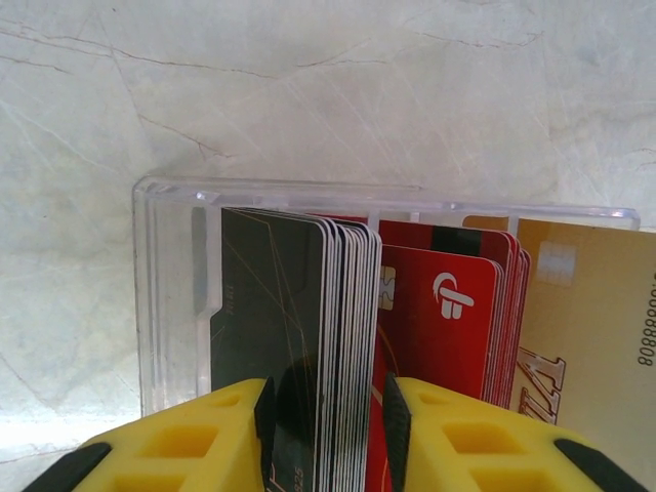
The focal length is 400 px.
Find out if the spot at x=60, y=169 is farther than 20 centimetres from the camera
=> no
What's the distance to the spot at x=174, y=252 from the camera position? A rough figure will do.
=> 12 centimetres
Order the spot at x=376, y=84 and the spot at x=81, y=262 by distance to the camera: which is closest?
=> the spot at x=81, y=262
How far back from the lens is the spot at x=254, y=179? A rough figure will do.
=> 13 centimetres
Please tell me the depth of the spot at x=167, y=327 as seen from the camera. A rough figure will do.
=> 13 centimetres
Distance from camera to the spot at x=380, y=43: does it exceed 33 centimetres?
=> no
Determine the distance from the spot at x=376, y=84 to the spot at x=254, y=179. A rough figure will do.
=> 5 centimetres
